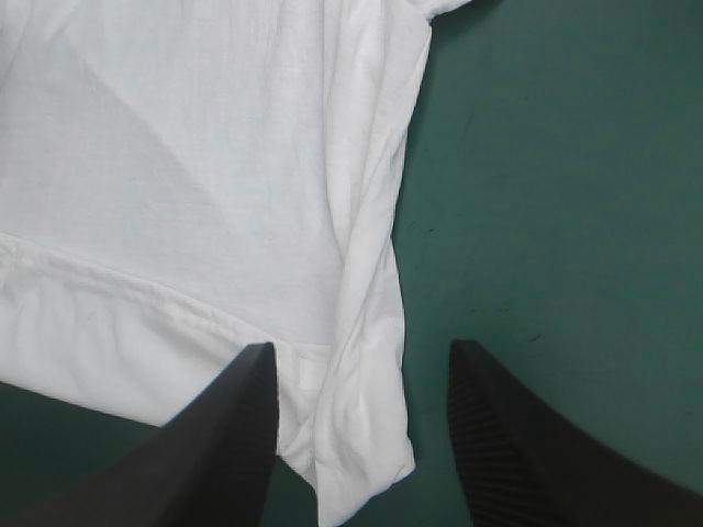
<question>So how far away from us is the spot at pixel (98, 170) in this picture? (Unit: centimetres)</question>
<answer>42.3</answer>
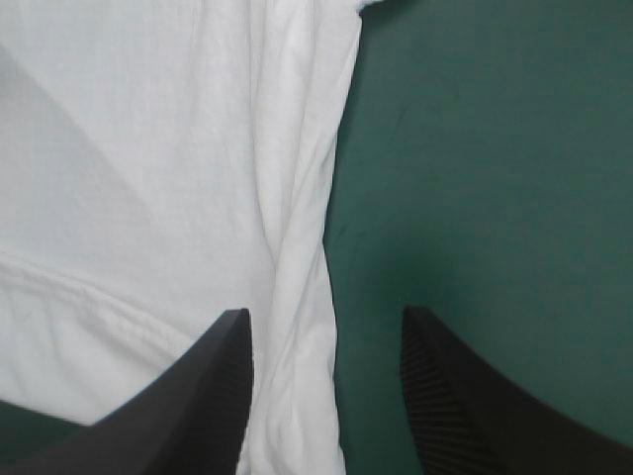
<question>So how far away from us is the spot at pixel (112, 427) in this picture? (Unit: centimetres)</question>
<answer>7.2</answer>
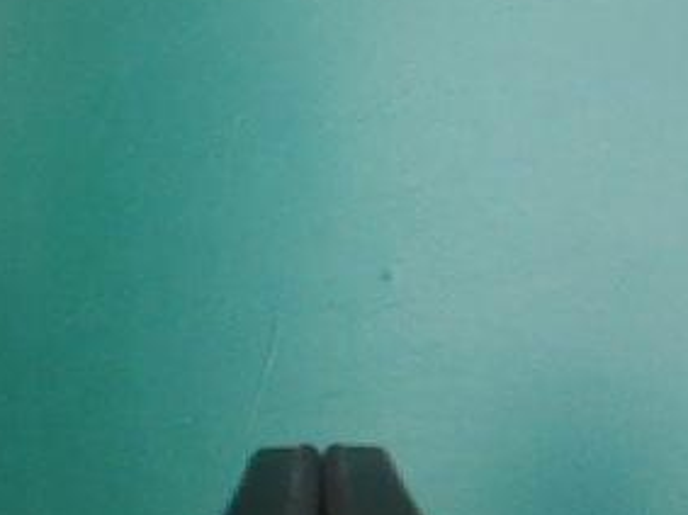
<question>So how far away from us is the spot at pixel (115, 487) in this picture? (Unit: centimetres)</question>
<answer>35.3</answer>
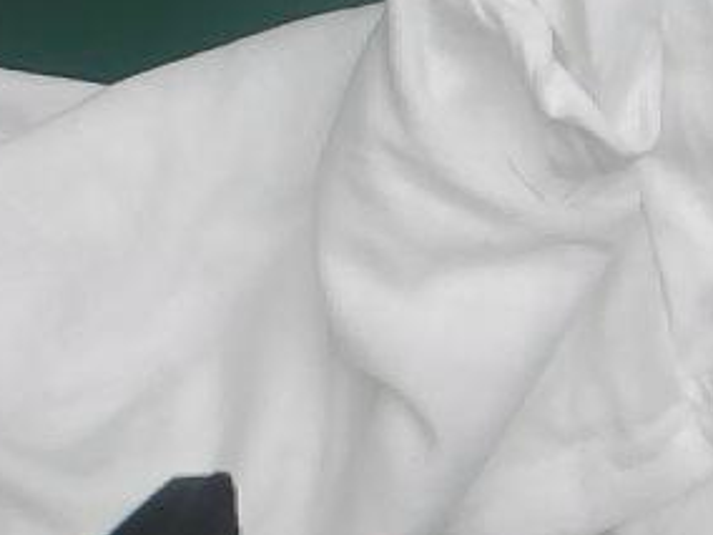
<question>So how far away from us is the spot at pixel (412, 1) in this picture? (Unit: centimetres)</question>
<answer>26.2</answer>
